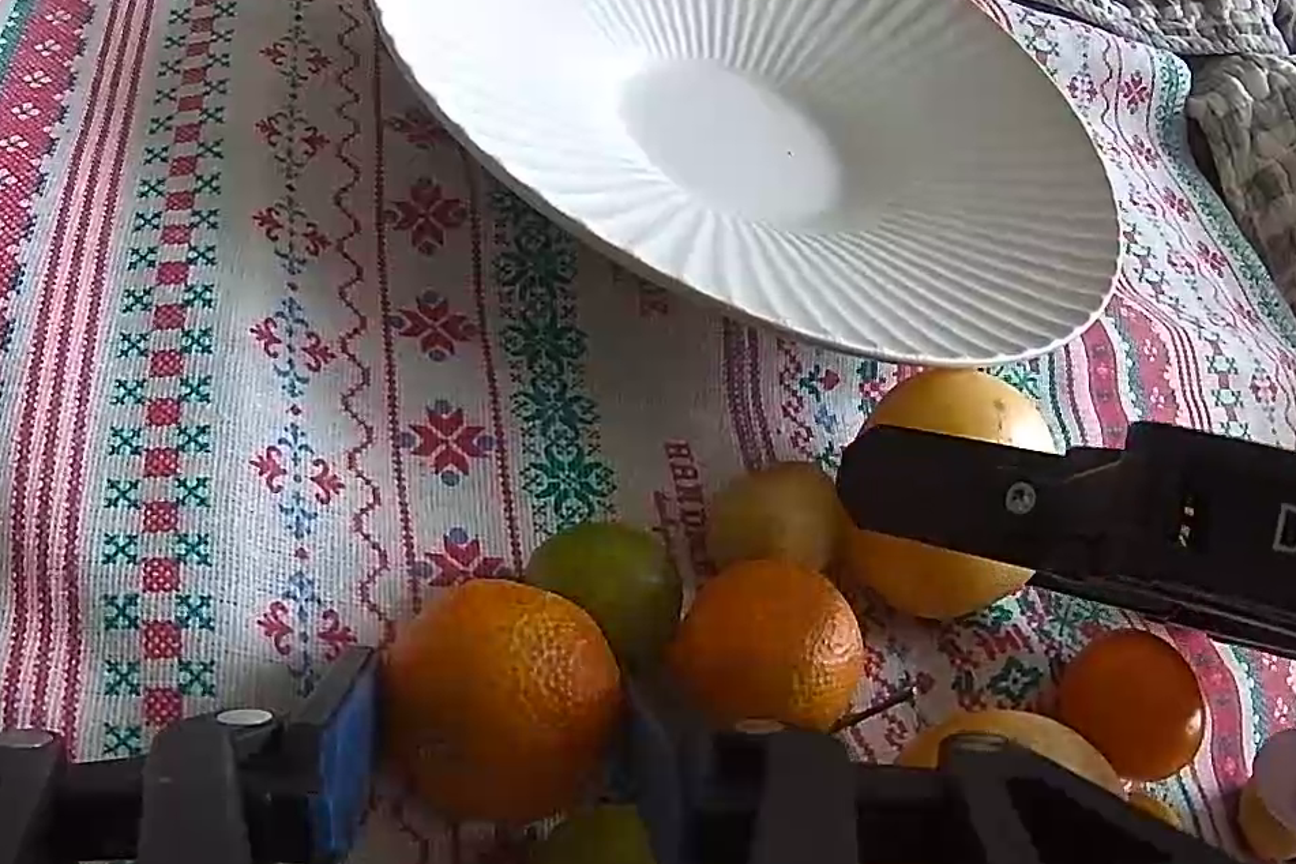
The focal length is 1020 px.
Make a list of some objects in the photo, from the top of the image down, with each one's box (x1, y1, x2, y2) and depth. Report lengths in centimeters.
yellow fruit: [842, 369, 1060, 620]; 17.9 cm
yellow fruit: [707, 462, 849, 572]; 18.6 cm
green lime: [526, 522, 683, 666]; 16.9 cm

